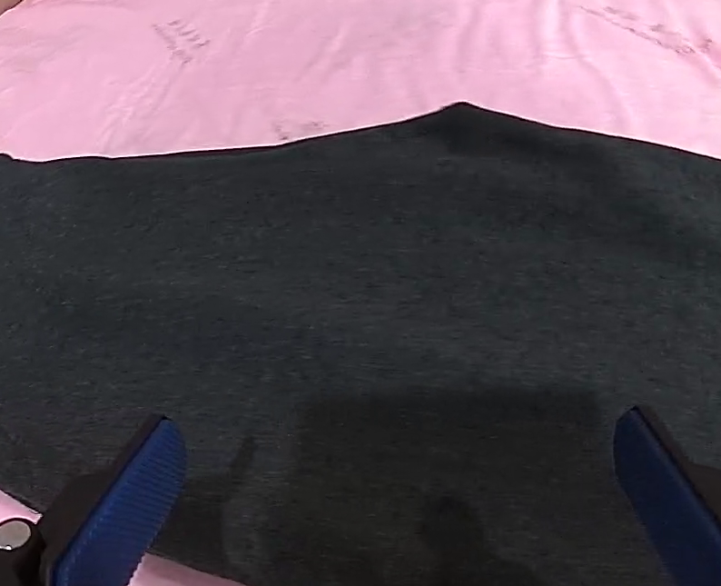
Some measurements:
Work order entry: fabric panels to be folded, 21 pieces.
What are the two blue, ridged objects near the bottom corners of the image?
They appear to be the padded fingers of a gripper.
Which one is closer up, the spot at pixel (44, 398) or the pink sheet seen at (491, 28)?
the spot at pixel (44, 398)
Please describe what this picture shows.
A piece of dark fabric lies spread over a pink cloth with faint markings, with two blue-padded gripper fingers visible at the lower corners.
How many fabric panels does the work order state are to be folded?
21 pieces
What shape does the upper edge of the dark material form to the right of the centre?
It rises to a shallow, blunt peak.
